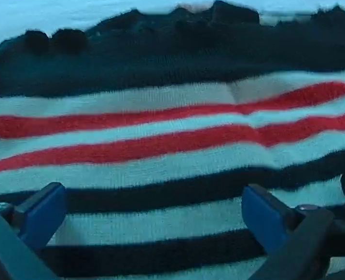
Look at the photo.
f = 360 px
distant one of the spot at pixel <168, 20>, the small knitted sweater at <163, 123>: The spot at pixel <168, 20>.
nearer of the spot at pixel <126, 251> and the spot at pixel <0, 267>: The spot at pixel <0, 267>.
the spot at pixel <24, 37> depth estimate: 0.29 metres.
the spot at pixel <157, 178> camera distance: 0.19 metres.
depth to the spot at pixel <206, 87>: 0.25 metres.
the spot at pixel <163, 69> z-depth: 0.26 metres.
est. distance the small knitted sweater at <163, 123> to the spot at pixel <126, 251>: 0.09 metres.
